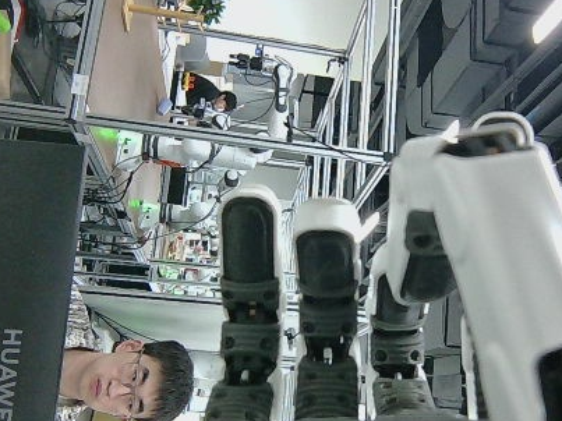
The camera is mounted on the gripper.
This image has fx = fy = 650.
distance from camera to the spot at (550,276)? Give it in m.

0.110 metres

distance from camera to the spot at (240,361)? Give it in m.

0.188 metres

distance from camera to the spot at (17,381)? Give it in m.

0.711 metres

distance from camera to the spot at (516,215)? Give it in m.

0.120 metres

